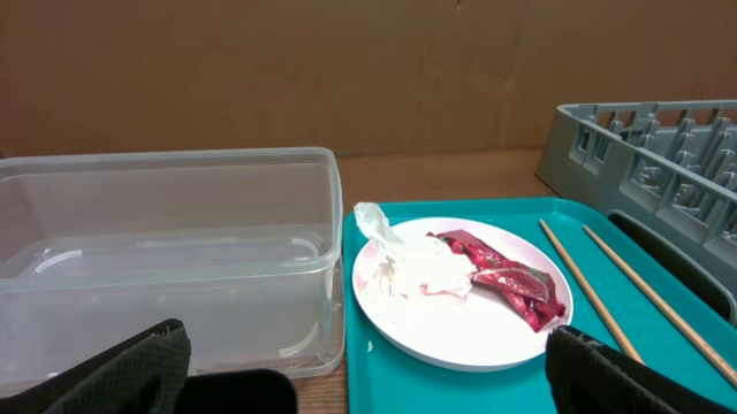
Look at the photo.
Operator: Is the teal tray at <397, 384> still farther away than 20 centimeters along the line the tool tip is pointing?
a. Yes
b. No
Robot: b. No
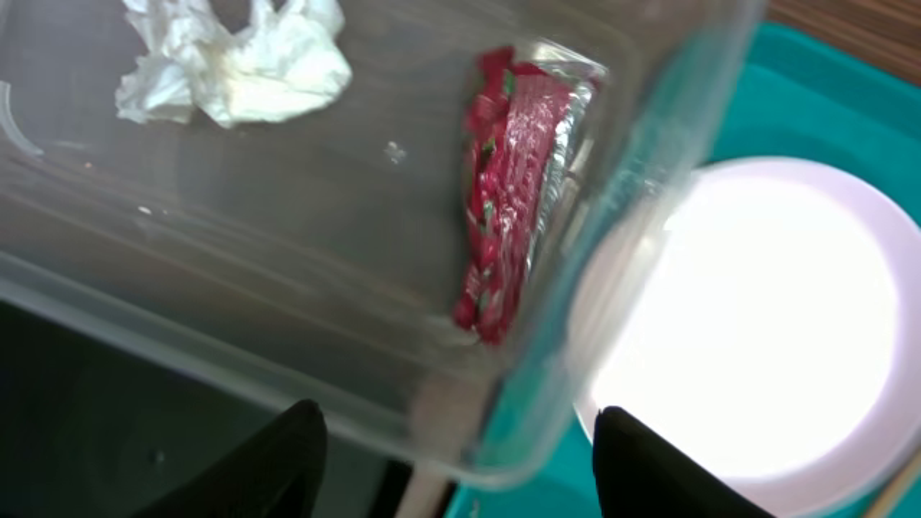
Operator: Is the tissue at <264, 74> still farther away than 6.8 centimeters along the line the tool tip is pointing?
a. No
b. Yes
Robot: b. Yes
